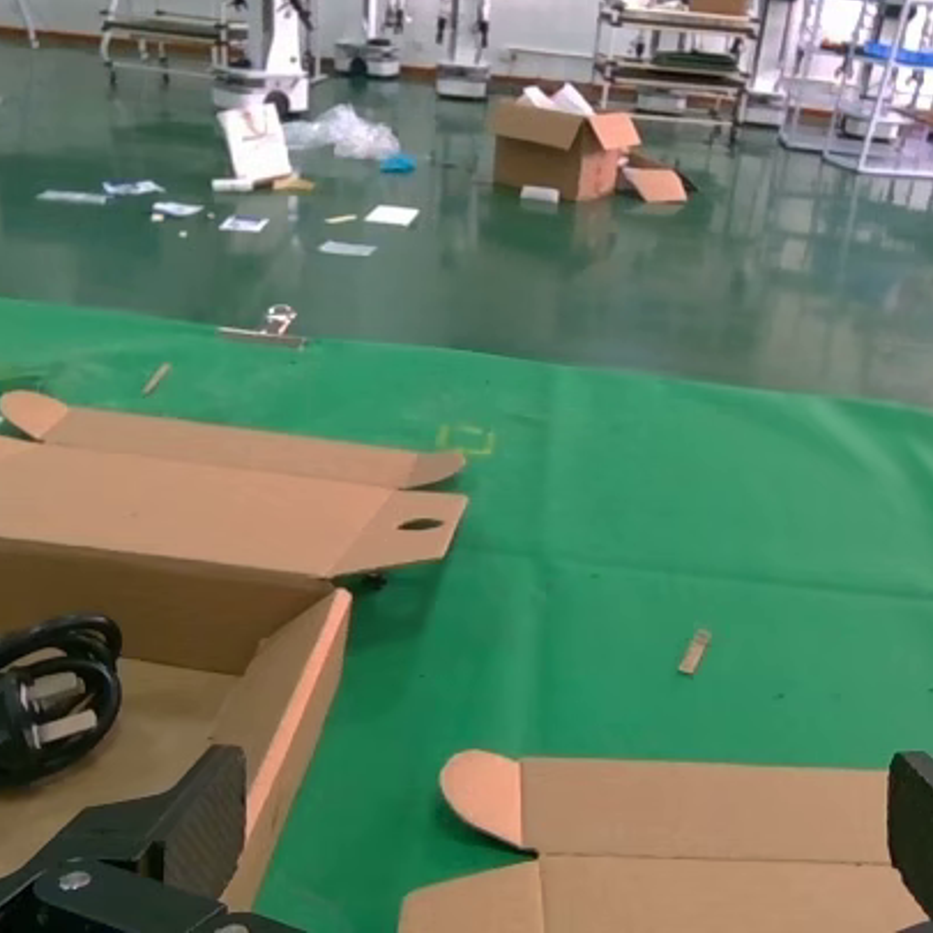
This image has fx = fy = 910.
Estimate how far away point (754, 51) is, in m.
5.451
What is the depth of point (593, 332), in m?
2.896
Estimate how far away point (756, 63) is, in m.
5.505
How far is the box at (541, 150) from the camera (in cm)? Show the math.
Real span: about 57.3 cm
Edges: (497, 145), (618, 159)
Apparent span = sqrt((618 - 497)^2 + (159 - 145)^2) = 122 px
Distance = focal length * real span / apparent span = 910 * 57.3 / 122 = 427.4 cm
